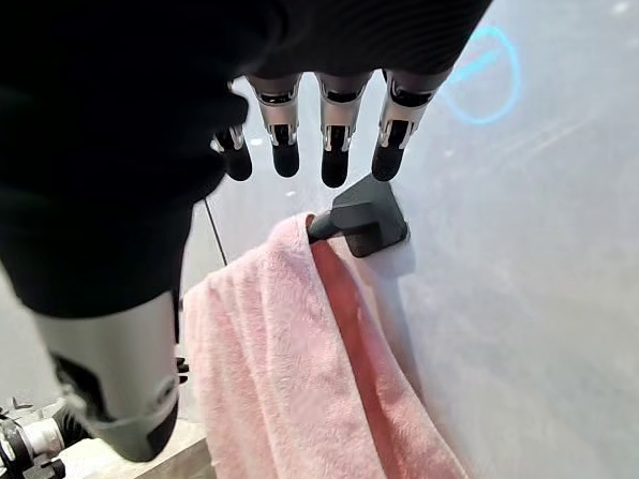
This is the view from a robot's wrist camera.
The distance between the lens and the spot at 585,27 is 22 centimetres.
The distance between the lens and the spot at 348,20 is 8 centimetres.
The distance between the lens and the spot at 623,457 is 22 centimetres.
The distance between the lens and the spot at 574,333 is 23 centimetres.
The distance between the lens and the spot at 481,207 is 27 centimetres.
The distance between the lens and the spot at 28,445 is 40 centimetres.
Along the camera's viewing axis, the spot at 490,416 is 28 centimetres out.
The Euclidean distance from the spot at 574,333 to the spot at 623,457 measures 8 centimetres.
